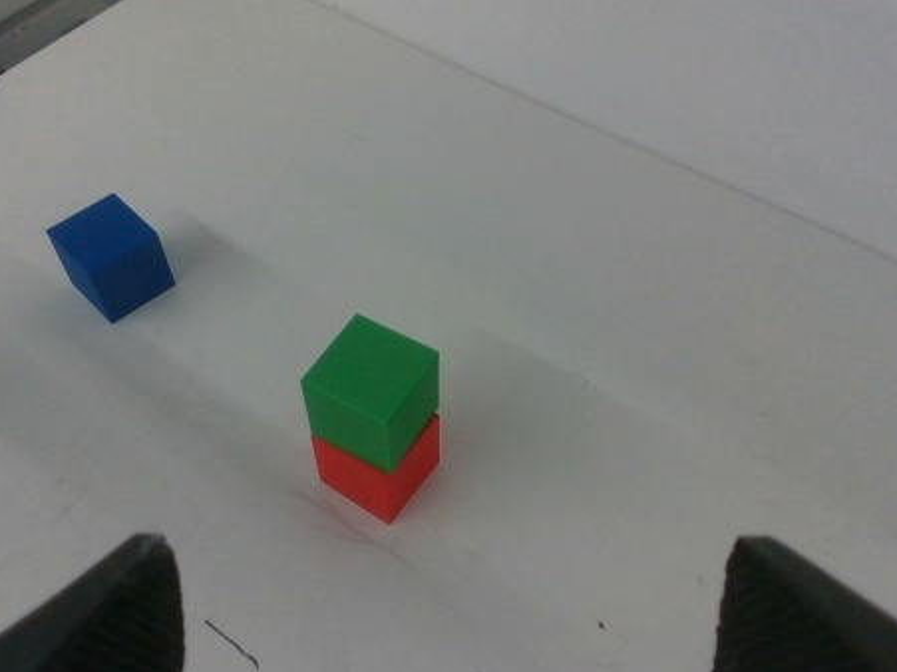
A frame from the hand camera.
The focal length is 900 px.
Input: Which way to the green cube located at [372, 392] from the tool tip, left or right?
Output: Left
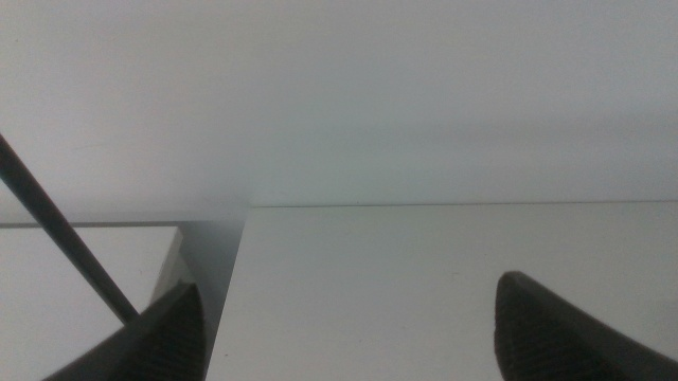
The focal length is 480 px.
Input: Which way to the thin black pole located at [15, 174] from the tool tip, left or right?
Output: Left
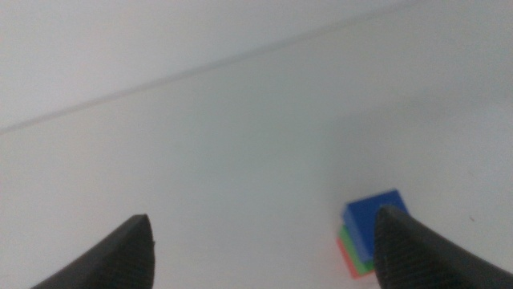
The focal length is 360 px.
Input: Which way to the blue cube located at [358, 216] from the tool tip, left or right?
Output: Right
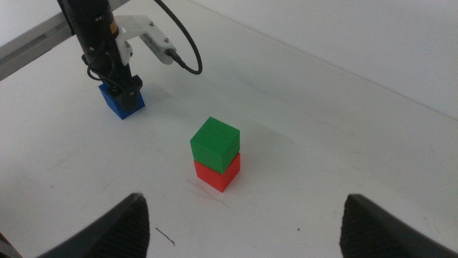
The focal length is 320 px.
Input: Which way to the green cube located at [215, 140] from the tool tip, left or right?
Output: Left
